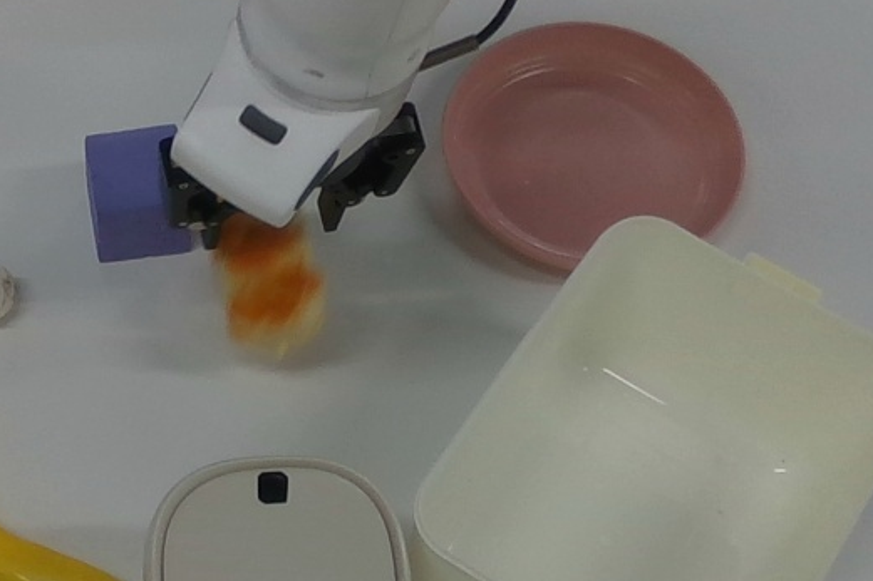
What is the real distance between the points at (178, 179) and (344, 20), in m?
0.190
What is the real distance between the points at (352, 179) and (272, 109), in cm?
16.7
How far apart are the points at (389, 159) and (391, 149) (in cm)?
0.6
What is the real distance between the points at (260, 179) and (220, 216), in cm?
16.3
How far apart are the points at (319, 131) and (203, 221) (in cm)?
17.5
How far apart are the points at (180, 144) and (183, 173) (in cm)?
10.1
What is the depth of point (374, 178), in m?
0.839
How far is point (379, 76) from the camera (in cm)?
64.7
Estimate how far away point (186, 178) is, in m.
0.773
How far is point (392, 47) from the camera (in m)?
0.627
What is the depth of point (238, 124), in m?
0.667
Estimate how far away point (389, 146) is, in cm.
80.4
